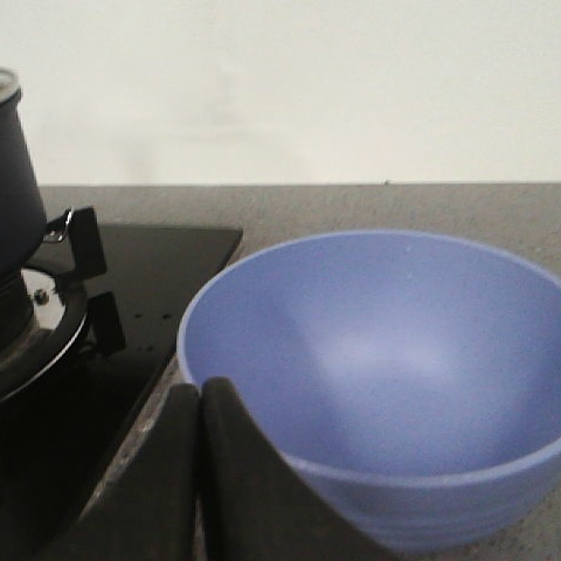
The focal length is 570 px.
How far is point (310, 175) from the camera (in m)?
0.533
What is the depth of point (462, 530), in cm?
16.4
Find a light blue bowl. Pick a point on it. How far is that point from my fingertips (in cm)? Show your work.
Where the fingertips would meet: pixel (206, 423), depth ≈ 11.7 cm
Light blue bowl: pixel (400, 361), depth ≈ 27.3 cm
Ahead = object depth − fingertip depth = 27.3 − 11.7 = 15.6 cm
Right of the fingertips ≈ 9.3 cm
Down from the fingertips ≈ 1.2 cm
Distance = √(ahead² + right² + down²) = √(15.6² + 9.3² + 1.2²) = 18.2 cm
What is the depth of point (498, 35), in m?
0.436
